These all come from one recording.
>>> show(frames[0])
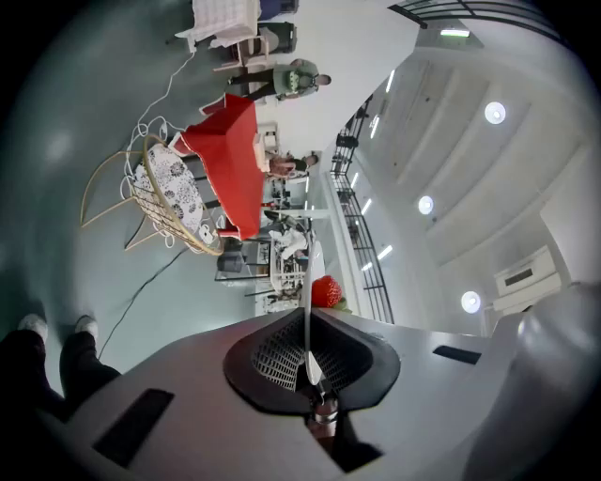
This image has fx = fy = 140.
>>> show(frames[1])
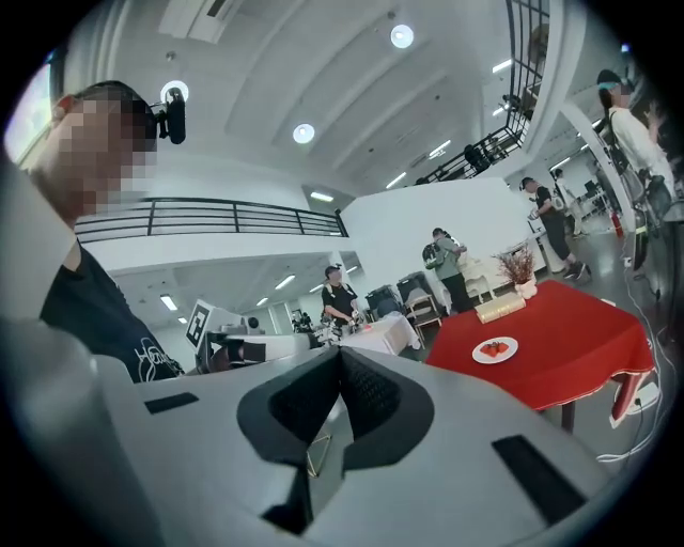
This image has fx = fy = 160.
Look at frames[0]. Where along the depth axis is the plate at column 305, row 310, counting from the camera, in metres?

about 0.10 meters

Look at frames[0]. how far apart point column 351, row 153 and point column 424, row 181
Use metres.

about 3.06 meters

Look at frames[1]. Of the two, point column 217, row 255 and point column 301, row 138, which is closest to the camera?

point column 217, row 255

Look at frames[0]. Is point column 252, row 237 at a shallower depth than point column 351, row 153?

yes

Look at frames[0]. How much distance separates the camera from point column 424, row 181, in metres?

about 4.03 meters

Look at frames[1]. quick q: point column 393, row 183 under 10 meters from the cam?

yes

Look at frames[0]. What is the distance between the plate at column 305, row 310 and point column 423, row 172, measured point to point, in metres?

about 6.34 meters

